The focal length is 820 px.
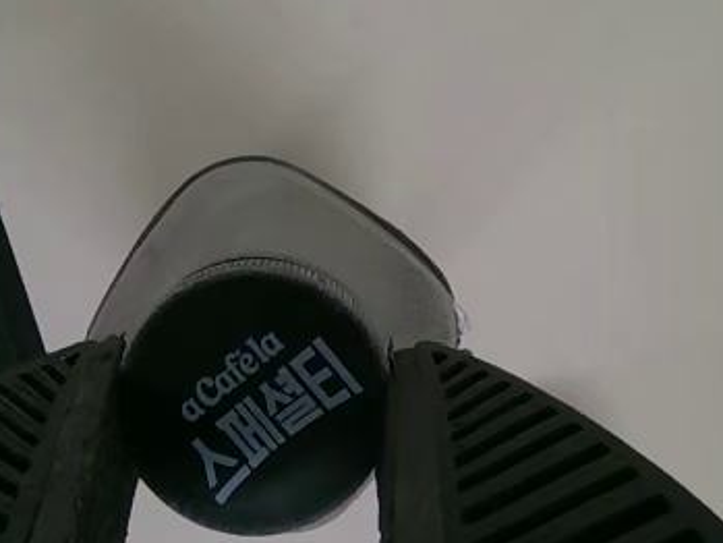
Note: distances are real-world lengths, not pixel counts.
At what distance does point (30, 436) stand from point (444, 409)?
5.1 centimetres

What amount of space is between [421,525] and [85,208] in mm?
215

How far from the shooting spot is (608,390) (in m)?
0.29

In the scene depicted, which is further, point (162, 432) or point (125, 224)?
point (125, 224)

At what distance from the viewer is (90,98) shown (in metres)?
0.26

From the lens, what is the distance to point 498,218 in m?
0.28

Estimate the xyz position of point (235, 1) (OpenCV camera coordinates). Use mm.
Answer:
(-41, -88, 267)

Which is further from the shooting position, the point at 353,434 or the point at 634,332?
the point at 634,332

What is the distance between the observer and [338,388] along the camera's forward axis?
0.11 m

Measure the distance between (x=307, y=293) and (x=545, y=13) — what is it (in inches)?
7.90

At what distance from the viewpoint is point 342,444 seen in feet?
0.37

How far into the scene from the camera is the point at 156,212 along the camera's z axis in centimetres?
26.9

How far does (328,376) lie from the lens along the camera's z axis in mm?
112

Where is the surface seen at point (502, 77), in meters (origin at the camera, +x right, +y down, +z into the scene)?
(0.047, -0.064, 0.278)

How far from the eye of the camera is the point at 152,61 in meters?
0.27

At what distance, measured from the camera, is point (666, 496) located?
8.2 cm

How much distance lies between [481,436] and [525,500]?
0.01 metres

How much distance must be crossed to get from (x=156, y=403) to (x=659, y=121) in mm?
227

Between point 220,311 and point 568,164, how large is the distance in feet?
0.65

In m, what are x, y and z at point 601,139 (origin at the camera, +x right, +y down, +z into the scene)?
(0.081, -0.044, 0.283)

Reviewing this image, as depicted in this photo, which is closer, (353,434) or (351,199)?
(353,434)
